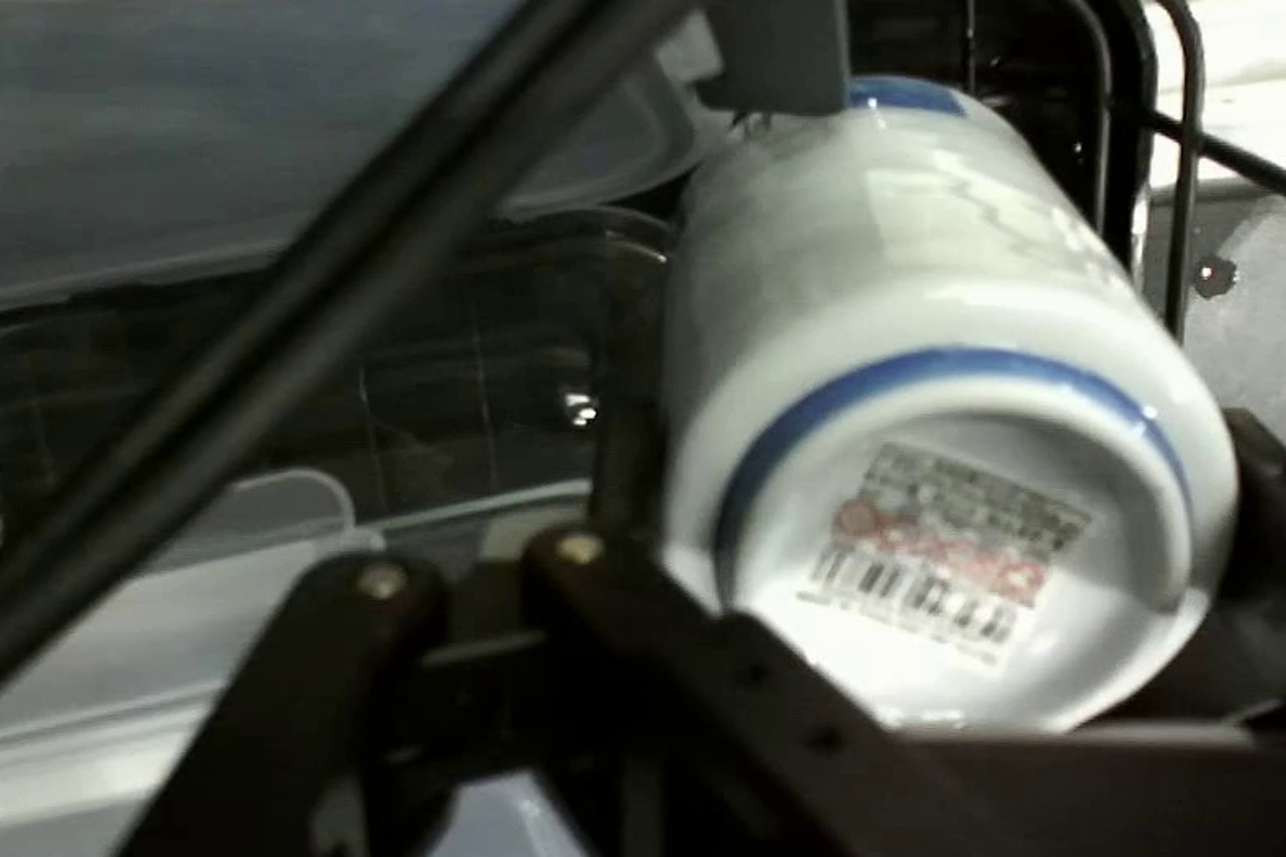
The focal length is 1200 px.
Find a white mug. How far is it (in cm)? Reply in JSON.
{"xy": [892, 228], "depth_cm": 14.8}
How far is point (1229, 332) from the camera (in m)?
0.309
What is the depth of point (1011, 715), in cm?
15.2
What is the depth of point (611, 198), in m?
0.235
